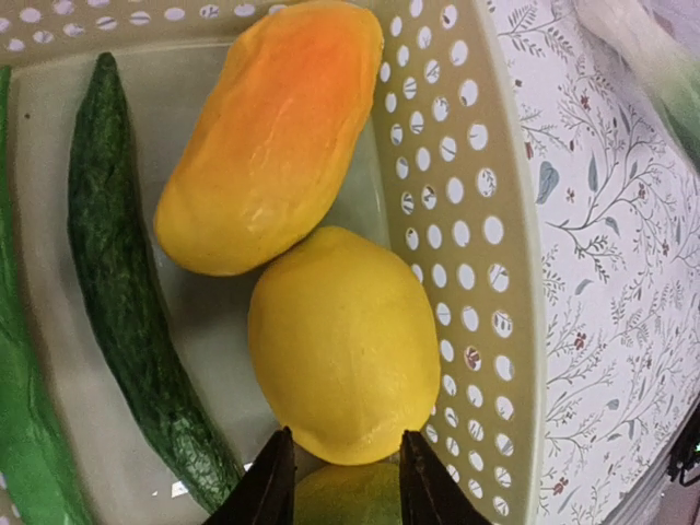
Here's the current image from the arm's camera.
To slide the dark green cucumber at pixel (113, 254) away from the yellow lemon at pixel (343, 339), which way do I push it, right or left, from the camera's view?
A: right
B: left
B
If the dark green cucumber at pixel (113, 254) shifted slightly right in the frame, would the horizontal distance between the dark green cucumber at pixel (113, 254) and the yellow lemon at pixel (343, 339) shrink?
A: no
B: yes
B
